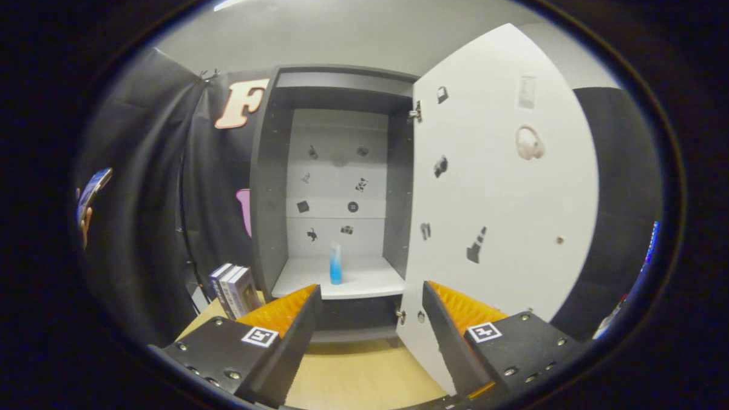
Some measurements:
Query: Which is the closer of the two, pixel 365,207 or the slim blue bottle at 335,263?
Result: slim blue bottle at 335,263
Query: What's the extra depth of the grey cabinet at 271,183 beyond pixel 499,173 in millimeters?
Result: 258
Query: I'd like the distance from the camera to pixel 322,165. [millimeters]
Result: 686
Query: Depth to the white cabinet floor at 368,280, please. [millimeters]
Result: 533
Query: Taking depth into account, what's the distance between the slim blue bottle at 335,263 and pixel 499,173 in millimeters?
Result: 440
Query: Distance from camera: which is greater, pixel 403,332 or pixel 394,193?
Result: pixel 394,193
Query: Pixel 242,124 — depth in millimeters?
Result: 708
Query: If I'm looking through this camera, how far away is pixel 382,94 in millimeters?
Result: 456
